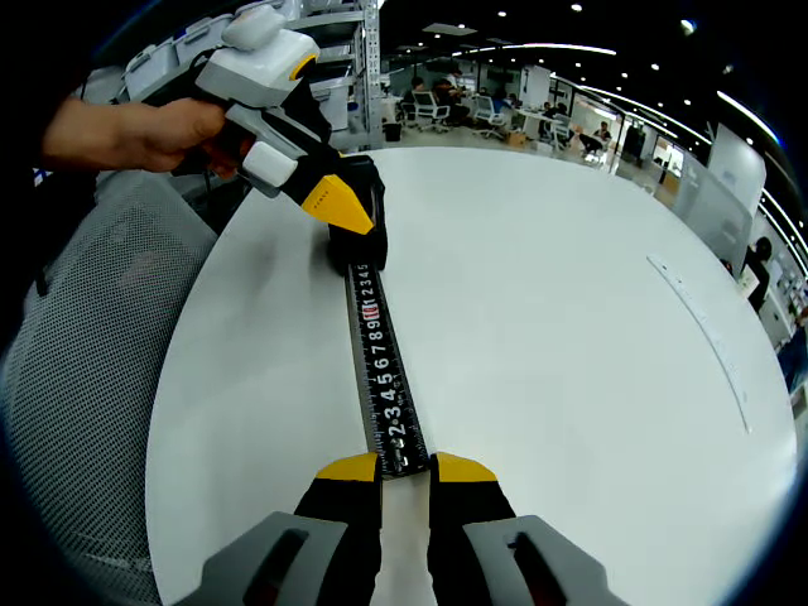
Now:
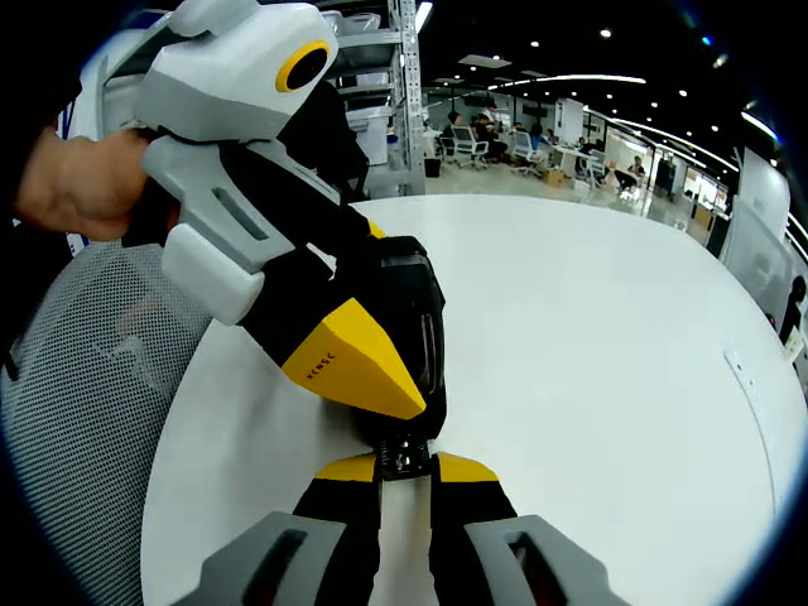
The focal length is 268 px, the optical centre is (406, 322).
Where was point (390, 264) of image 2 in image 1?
[355, 164]
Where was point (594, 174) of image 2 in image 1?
[557, 137]
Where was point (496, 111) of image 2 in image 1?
[461, 77]
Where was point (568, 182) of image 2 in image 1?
[531, 144]
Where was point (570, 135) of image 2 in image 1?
[535, 100]
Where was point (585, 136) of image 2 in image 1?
[550, 101]
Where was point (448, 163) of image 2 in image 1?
[409, 127]
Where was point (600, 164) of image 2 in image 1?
[564, 128]
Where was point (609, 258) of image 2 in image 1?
[533, 187]
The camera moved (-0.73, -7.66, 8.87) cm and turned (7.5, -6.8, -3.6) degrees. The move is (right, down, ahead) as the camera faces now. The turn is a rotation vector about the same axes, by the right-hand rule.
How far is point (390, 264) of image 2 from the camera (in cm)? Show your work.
In image 1: (355, 164)
Lens distortion: too large to triangulate
Estimated depth ≈ 10.5 cm
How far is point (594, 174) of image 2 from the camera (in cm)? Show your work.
In image 1: (557, 137)
Lens distortion: too large to triangulate
Estimated depth ≈ 323.1 cm
